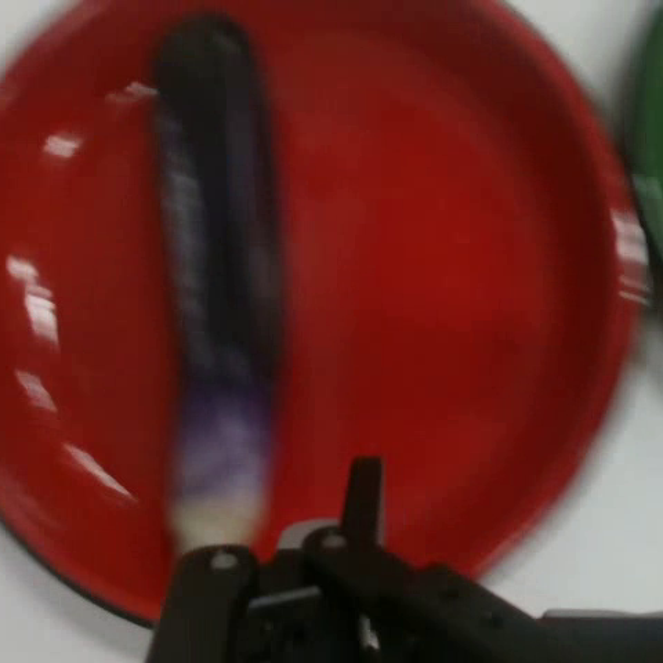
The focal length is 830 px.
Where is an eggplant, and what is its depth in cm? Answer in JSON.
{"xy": [220, 275], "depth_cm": 27.6}
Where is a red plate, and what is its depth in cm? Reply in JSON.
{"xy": [441, 275], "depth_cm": 30.4}
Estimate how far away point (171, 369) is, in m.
0.30
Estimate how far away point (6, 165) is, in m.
0.31
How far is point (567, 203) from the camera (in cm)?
29.1
